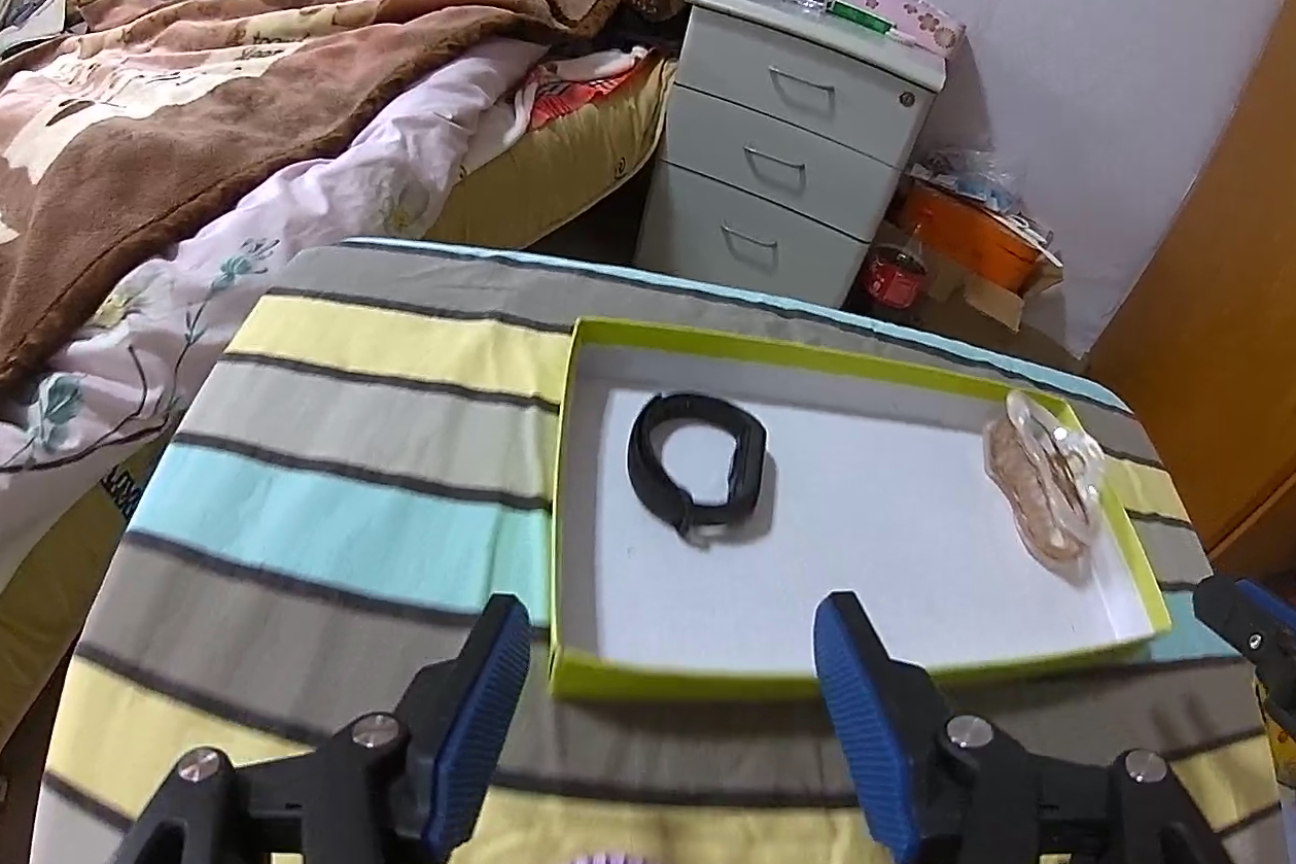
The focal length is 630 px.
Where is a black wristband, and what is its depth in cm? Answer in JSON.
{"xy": [664, 498], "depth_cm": 23.3}
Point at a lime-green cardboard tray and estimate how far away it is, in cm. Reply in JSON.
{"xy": [578, 676], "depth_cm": 17.4}
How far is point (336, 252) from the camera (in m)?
0.31
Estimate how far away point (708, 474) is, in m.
0.26
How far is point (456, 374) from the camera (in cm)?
26.9
